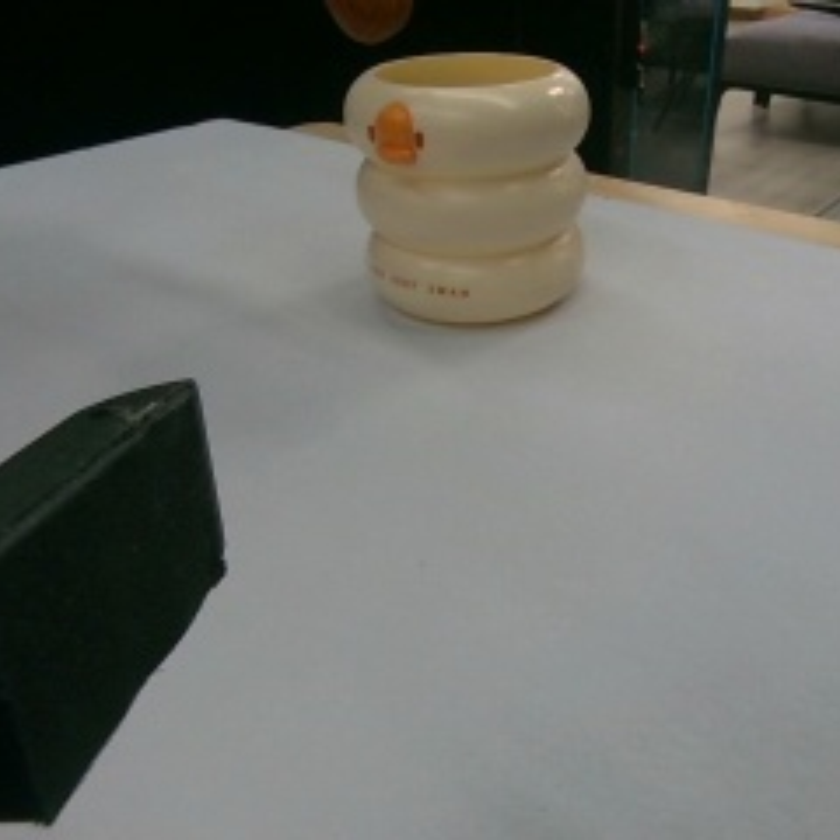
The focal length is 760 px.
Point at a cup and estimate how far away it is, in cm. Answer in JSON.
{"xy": [463, 120], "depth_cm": 28.9}
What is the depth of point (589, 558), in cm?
22.3
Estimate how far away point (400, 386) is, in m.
0.303
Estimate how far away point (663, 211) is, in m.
0.468
